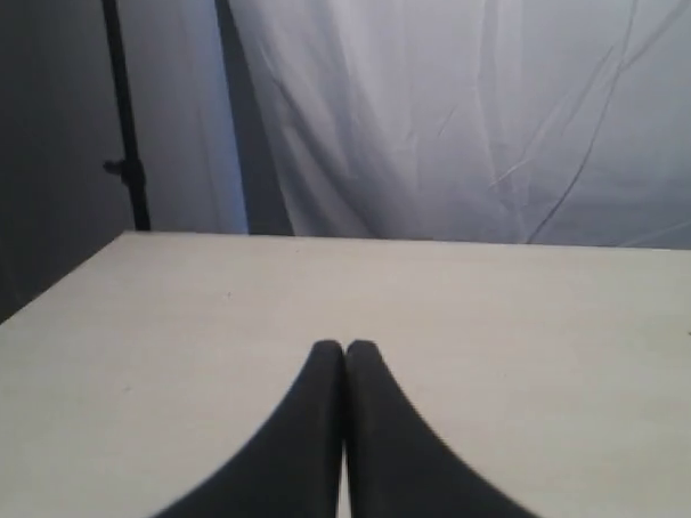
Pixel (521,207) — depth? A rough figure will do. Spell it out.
Seventy-five centimetres.
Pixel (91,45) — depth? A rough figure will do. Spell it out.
Seventy-eight centimetres.
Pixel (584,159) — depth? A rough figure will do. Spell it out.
Seventy-one centimetres.
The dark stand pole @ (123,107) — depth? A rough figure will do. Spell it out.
Seventy-one centimetres.
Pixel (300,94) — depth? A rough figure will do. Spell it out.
Seventy-four centimetres.
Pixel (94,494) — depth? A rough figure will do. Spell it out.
Thirty-five centimetres.
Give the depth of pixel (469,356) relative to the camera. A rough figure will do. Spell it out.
Forty-seven centimetres.
